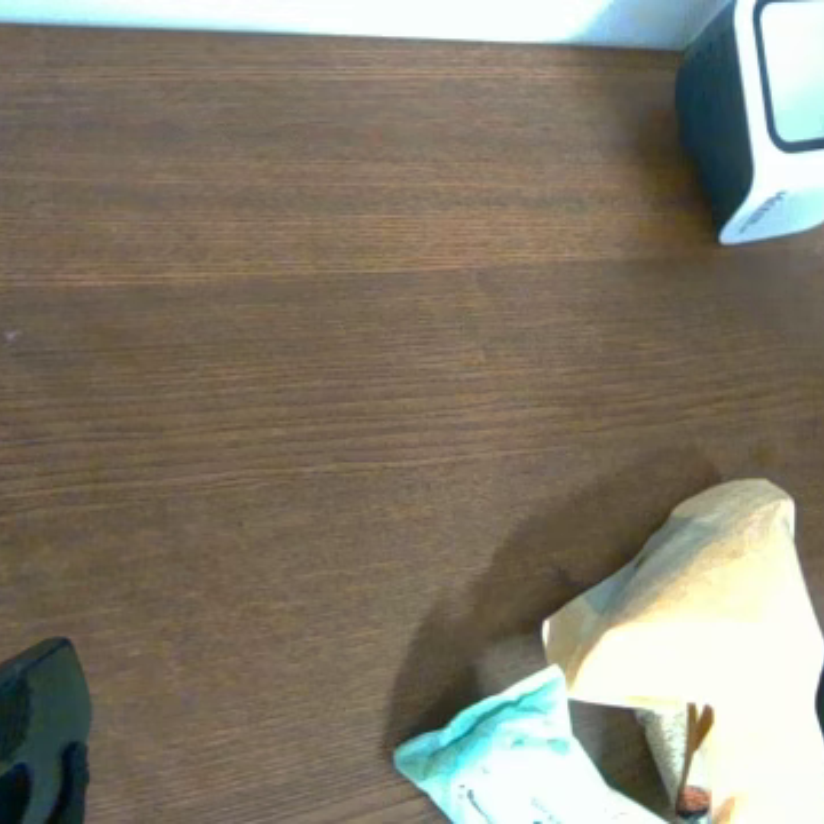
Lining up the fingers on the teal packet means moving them 0.02 m to the right and 0.19 m down.
